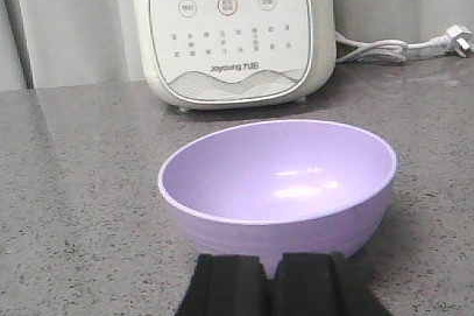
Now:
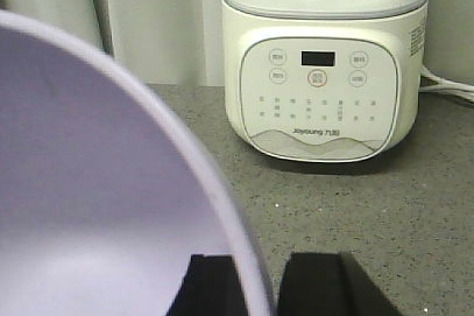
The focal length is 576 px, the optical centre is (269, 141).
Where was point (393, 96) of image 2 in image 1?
[305, 17]
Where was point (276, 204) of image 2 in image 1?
hidden
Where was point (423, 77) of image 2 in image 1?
[341, 43]
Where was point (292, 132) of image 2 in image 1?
[211, 71]
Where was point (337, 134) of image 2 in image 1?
[255, 67]
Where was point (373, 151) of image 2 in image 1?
[295, 82]
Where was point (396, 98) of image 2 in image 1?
[309, 19]
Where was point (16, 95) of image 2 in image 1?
out of view
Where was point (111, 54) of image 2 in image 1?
[27, 62]
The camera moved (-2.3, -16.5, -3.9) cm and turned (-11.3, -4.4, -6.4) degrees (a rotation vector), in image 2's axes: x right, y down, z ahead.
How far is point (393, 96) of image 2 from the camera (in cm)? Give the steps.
Same point in image 1: (305, 17)
Lens distortion: small
With the camera's turn undone = (305, 17) rotated by (11.3, 4.4, 6.4) degrees = (375, -103)
Disparity in y = -103 - 96 = -199 px
Pixels from centre = -103 - 141 = -244 px
Depth = (focal length * move down - pixels from centre * move ahead) / disparity = (576 * (-16.5) - (-244) * (-3.9)) / (-199) = (-9504 - 951.6) / (-199) = -10455.6 / (-199) = 52.5 cm
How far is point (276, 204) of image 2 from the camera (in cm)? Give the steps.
Same point in image 1: hidden, so can't triangulate
Depth ≈ 55.4 cm
